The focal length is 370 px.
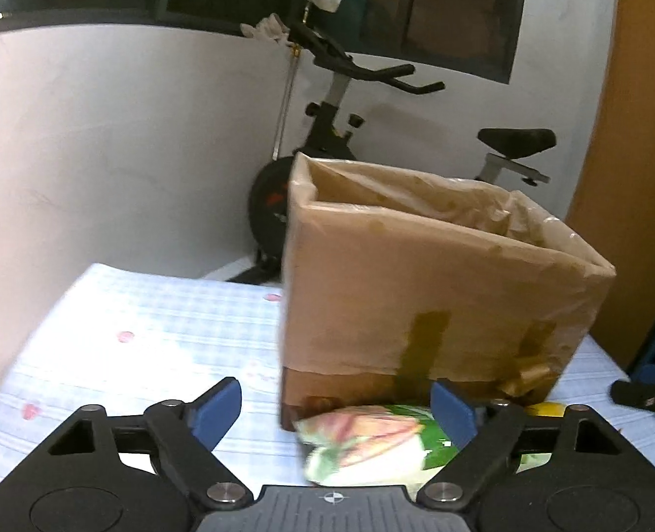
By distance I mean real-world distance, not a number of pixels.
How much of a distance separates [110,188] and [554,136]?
127.3cm

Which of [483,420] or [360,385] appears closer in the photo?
[483,420]

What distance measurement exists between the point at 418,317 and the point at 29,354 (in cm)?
41.2

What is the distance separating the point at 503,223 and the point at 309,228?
11.63 inches

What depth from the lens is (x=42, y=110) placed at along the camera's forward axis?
2.259ft

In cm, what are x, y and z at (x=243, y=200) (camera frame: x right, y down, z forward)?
(-35.2, -28.1, 153.4)

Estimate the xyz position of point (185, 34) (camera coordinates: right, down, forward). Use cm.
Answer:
(-45.9, -77.3, 98.6)

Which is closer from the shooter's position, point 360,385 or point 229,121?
point 360,385

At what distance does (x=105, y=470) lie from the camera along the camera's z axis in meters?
0.058

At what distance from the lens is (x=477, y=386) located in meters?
0.294

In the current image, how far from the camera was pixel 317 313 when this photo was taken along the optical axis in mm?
257

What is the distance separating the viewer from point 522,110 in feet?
3.556

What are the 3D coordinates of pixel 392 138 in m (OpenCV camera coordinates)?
(0.252, -0.504, 1.387)

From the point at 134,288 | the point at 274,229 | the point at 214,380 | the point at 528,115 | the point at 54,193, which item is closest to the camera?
the point at 214,380

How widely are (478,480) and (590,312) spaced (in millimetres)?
295

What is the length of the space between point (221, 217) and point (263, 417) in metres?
1.236

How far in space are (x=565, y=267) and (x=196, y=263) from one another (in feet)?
4.472

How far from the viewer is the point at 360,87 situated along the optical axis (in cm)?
138.7

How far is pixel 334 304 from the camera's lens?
254 mm

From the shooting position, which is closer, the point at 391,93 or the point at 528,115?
the point at 528,115

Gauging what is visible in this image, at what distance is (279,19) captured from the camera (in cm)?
134.7

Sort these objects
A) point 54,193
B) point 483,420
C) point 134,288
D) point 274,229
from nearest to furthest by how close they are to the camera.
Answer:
point 483,420, point 134,288, point 54,193, point 274,229

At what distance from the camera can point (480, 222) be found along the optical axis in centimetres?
42.0
